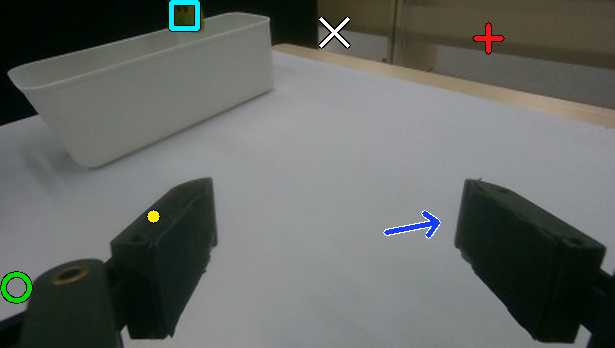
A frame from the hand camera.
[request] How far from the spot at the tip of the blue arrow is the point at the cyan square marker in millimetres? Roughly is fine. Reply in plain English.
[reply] The direct distance between the point at the cyan square marker and the spot at the tip of the blue arrow works out to 335 millimeters.
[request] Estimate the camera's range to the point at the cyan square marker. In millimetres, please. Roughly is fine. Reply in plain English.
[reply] The point at the cyan square marker has a depth from the camera of 348 millimeters.
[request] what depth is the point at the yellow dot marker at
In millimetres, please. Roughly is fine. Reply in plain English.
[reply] The range from the camera to the point at the yellow dot marker is 73 millimeters.
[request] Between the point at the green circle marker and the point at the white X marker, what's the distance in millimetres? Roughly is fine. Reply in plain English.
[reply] Between the point at the green circle marker and the point at the white X marker, the distance is 2013 millimeters.
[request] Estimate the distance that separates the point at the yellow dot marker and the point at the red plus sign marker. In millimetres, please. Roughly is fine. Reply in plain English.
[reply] The 3D distance between the point at the yellow dot marker and the point at the red plus sign marker comes to 1812 millimeters.
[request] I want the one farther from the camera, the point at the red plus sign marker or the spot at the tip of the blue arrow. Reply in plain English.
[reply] Of the two, the point at the red plus sign marker and the spot at the tip of the blue arrow, the farther is the point at the red plus sign marker.
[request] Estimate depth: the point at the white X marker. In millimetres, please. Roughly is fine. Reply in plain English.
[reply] The camera is separated from the point at the white X marker by 1953 millimeters.
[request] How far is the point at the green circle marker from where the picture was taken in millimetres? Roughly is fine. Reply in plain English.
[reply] In this image, the depth of the point at the green circle marker is roughly 222 millimeters.
